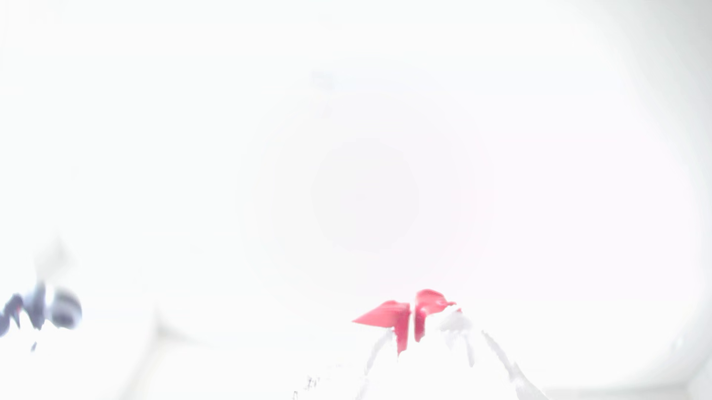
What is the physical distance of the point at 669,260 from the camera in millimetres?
250

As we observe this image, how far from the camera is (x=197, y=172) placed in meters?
0.26

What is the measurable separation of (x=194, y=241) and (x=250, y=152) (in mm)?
69

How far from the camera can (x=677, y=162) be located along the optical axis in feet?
0.77

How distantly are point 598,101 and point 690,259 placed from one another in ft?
0.46

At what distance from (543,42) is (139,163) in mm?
252

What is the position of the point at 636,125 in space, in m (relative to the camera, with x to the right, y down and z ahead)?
(0.159, -0.051, 0.231)

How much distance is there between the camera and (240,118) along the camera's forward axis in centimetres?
24.7

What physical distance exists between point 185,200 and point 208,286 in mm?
58

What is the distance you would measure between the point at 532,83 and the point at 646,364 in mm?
230

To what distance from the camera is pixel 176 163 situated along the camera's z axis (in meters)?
0.26

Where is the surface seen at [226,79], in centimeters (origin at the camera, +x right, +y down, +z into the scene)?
(-8.4, -7.4, 24.0)

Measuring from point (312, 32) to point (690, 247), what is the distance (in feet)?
0.94

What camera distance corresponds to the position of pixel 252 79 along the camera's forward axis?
0.789 ft

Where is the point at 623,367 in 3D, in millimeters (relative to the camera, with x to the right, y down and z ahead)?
(186, 118, 273)

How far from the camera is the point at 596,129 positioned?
0.769ft

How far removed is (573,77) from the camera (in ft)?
0.74

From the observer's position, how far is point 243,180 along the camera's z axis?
256 millimetres
